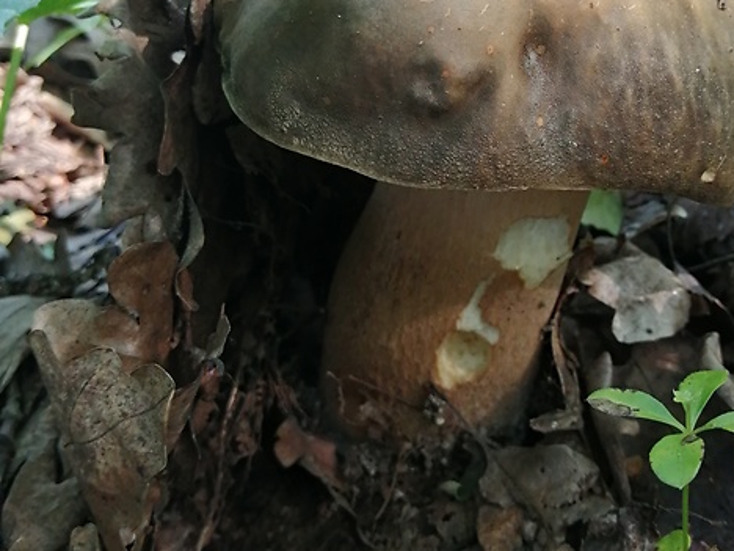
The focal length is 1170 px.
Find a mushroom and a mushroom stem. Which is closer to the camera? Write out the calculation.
Mushroom: at (494, 120), depth ~ 22.5 cm
Mushroom stem: at (444, 305), depth ~ 28.8 cm
Comparison: 22.5 < 28.8
Closer to the camera: mushroom
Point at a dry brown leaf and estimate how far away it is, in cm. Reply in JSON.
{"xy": [105, 419], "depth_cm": 24.4}
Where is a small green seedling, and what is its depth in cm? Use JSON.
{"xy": [686, 445], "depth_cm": 20.7}
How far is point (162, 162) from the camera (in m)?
0.266
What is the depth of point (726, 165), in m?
0.248
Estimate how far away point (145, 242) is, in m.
0.259
